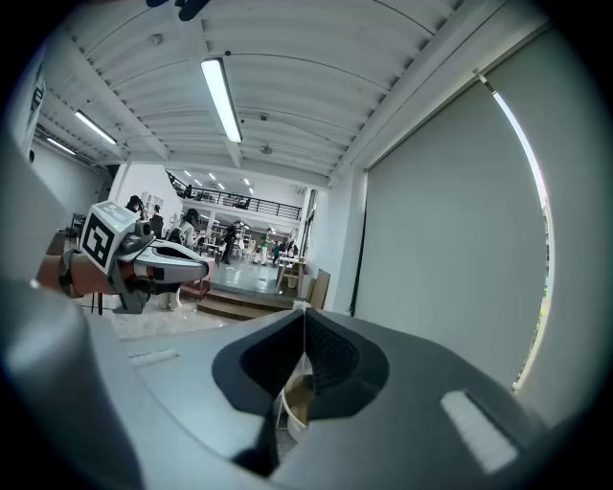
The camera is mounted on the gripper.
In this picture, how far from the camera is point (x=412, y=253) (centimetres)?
Around 101.4 cm
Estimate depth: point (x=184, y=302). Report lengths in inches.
Around 77.1 in
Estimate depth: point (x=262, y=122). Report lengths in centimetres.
Around 167.1 cm
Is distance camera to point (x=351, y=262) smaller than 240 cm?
Yes
